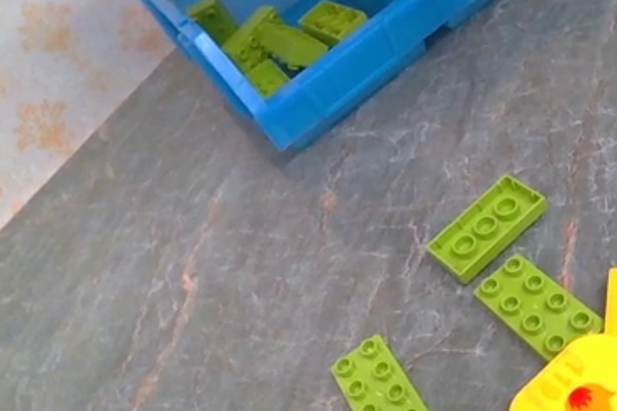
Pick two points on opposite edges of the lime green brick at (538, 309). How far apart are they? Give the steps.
True size: about 3.2 cm
Opposite edges: (516, 334), (560, 286)
Size in the image = sqrt((560 - 516)^2 + (334 - 286)^2) = 65 px
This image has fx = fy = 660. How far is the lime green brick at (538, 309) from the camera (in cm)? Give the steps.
Distance = focal length * true size / size in the image = 660 * 3.2 / 65 = 32.5 cm
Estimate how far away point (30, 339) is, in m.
0.484
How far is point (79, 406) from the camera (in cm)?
41.9
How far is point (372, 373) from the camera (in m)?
0.334
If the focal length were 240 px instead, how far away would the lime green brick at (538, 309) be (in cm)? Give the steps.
Distance = focal length * true size / size in the image = 240 * 3.2 / 65 = 11.8 cm
